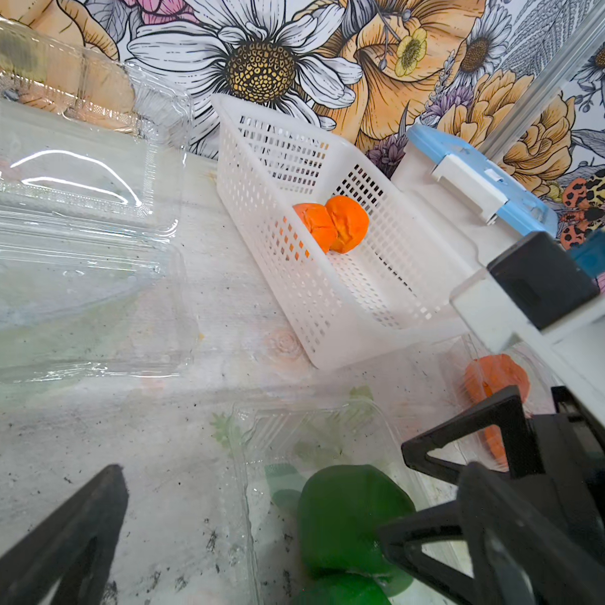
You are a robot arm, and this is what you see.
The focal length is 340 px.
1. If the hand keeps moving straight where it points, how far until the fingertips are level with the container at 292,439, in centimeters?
Ignoring sideways offset, the container at 292,439 is ahead of the fingertips along the tool axis by 12.5 centimeters.
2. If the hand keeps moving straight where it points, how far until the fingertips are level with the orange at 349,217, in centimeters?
Ignoring sideways offset, the orange at 349,217 is ahead of the fingertips along the tool axis by 38.8 centimeters.
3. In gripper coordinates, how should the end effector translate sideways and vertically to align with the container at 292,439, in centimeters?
Aligning the claw with the container at 292,439 in the gripper's own frame takes 0.4 centimeters to the left and 12.6 centimeters down.
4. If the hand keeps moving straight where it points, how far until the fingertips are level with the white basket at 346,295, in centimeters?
Ignoring sideways offset, the white basket at 346,295 is ahead of the fingertips along the tool axis by 16.6 centimeters.
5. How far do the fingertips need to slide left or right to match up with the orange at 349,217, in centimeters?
The lateral shift required before the jaws line up with the orange at 349,217 is 7.1 centimeters to the right.
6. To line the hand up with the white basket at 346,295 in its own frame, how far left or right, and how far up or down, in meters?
Aligning the claw with the white basket at 346,295 in the end effector's frame takes 0.037 meters to the right and 0.029 meters down.
